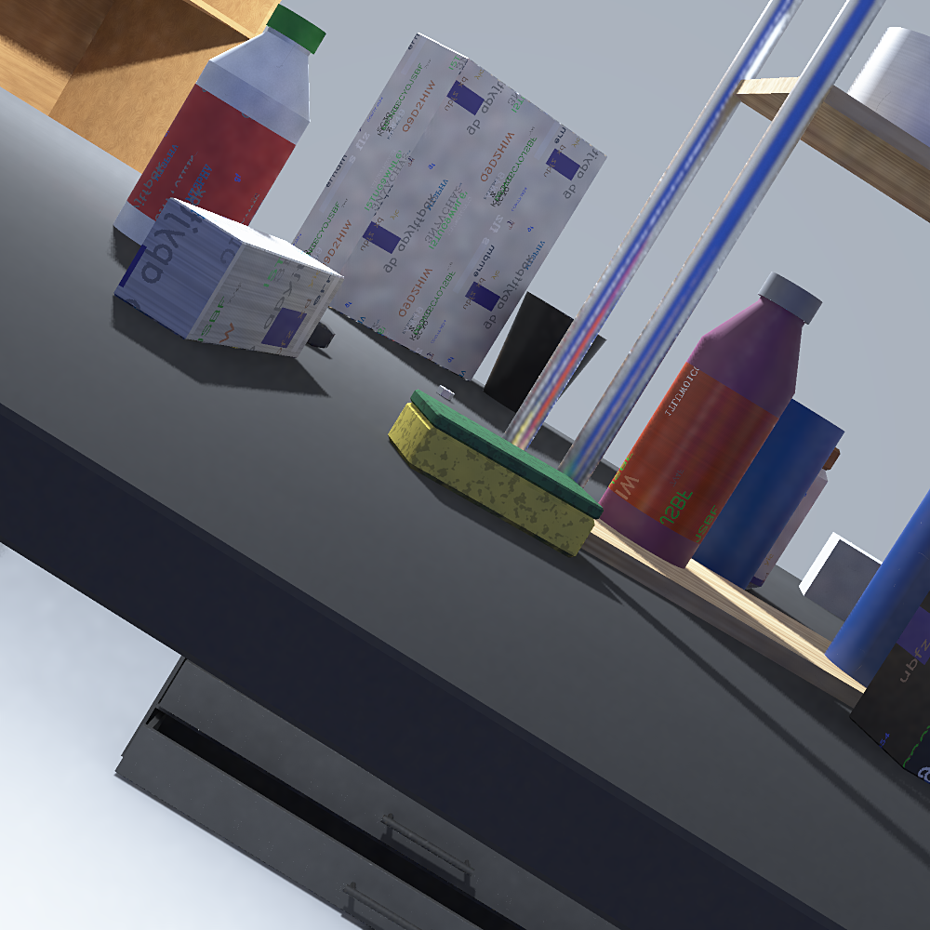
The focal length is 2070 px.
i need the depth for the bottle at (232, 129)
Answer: Around 108.9 cm.
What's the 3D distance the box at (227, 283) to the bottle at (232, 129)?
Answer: Close to 26.9 cm.
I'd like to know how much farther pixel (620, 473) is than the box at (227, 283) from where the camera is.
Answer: 20.1 cm more distance.
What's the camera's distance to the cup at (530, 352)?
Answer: The camera is 153.5 cm from the cup at (530, 352).
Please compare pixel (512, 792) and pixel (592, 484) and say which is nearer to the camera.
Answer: I'd say pixel (512, 792).
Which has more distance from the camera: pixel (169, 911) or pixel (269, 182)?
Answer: Pixel (169, 911) is the farther one.
